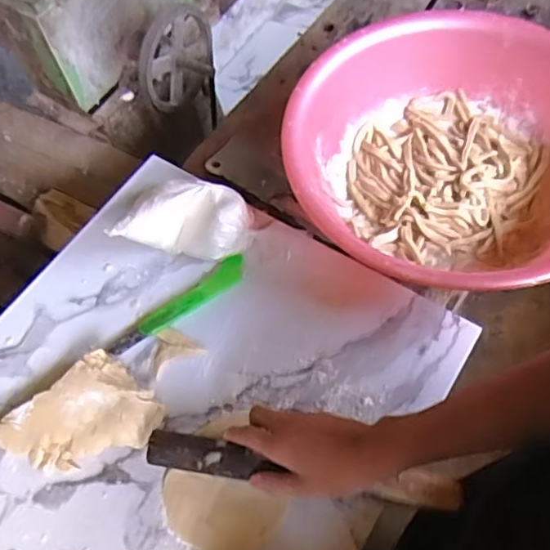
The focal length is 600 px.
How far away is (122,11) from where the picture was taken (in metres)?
1.135

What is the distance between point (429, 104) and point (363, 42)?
140 mm

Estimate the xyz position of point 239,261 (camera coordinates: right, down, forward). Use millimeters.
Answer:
(-43, -16, 751)

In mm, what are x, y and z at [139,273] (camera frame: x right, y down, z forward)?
(-170, -2, 769)

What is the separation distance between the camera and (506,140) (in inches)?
32.54

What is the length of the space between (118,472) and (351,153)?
1.657 feet

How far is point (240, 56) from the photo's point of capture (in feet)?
7.158

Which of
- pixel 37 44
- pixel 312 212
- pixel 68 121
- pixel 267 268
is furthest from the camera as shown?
pixel 68 121

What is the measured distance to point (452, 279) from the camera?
606 mm

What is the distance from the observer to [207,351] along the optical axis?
70.5 cm

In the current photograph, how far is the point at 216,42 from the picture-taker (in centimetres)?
210.7

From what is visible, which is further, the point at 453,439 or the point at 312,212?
the point at 312,212

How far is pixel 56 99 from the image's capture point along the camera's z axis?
1.161 meters

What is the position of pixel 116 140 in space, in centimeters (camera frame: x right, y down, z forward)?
(-31.7, -27.2, 122.5)

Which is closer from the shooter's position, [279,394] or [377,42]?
[279,394]

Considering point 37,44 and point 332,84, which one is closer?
point 332,84

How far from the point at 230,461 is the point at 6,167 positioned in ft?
3.360

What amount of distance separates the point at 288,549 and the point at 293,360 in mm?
197

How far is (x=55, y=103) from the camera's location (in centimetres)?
116.2

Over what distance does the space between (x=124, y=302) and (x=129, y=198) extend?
0.561ft

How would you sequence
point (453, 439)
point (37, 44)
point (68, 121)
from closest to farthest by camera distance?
1. point (453, 439)
2. point (37, 44)
3. point (68, 121)

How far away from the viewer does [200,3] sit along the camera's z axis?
1302mm

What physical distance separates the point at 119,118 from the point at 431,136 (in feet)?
2.147
